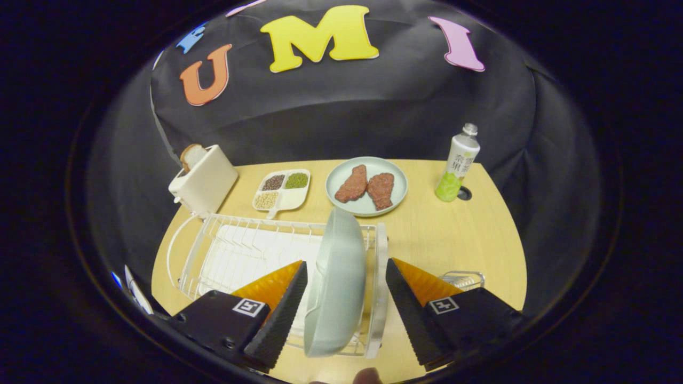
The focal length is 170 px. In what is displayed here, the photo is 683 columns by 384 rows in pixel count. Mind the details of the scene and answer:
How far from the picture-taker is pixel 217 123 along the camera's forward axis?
488 millimetres

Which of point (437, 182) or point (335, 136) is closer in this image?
point (437, 182)

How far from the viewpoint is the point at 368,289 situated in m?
0.247

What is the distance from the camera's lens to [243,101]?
1.426 ft

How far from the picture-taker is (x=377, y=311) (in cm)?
13.7

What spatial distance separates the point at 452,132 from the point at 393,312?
0.642 m

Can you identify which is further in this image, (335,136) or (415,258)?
(335,136)

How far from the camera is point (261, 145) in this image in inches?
23.33

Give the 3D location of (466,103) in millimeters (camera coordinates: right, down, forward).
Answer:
(412, -368, 391)

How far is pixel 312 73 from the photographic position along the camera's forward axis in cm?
38.2

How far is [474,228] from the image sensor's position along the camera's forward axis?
0.298 meters

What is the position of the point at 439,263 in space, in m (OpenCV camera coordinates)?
(0.174, 0.145, 0.264)

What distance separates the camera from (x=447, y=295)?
0.239 ft

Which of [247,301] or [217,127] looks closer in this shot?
[247,301]

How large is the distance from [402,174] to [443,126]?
11.81 inches

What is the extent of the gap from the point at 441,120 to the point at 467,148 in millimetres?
316

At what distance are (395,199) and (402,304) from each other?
312 millimetres

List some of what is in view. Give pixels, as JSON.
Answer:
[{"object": "plate", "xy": [336, 282]}]
